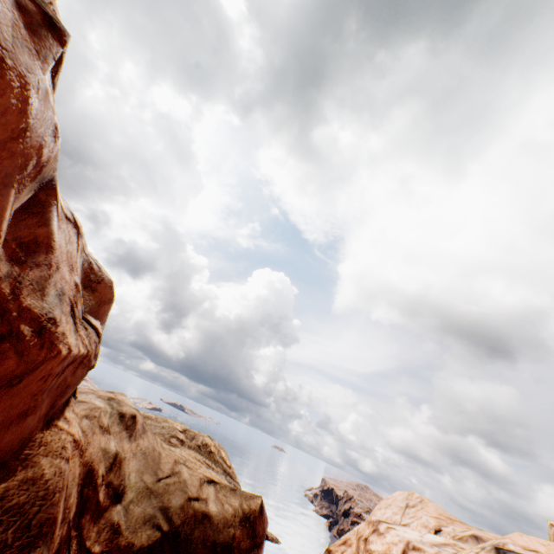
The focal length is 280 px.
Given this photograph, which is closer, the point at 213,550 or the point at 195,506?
the point at 213,550

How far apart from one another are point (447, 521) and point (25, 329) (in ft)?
212

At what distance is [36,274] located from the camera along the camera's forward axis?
4.32 meters

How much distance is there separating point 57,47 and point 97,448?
7.68m

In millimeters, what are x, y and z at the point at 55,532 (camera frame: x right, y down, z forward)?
(-3415, 3950, 4277)

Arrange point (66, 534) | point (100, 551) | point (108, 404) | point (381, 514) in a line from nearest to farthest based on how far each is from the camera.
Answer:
point (66, 534)
point (100, 551)
point (108, 404)
point (381, 514)

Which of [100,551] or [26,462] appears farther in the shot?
[100,551]

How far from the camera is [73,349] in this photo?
5.11m

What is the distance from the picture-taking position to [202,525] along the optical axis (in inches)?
274

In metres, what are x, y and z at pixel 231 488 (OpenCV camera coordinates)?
(-1.40, 6.54, 8.55)

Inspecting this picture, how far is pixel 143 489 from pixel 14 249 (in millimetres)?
6807

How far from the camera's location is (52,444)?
15.7 ft

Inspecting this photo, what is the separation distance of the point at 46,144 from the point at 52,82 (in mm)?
1051

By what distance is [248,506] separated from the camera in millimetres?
8234

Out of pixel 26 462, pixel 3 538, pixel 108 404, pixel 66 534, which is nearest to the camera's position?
pixel 3 538

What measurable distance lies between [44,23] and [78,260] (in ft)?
16.3

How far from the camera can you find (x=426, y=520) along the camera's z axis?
4503 centimetres

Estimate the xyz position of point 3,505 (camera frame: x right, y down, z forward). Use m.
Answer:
(-3.65, 3.05, 3.69)

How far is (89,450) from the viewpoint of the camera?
609cm

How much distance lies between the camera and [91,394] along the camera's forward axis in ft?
29.0

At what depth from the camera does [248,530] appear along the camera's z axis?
7.59 metres

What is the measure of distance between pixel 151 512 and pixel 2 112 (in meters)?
8.35

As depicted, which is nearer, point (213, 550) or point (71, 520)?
point (71, 520)
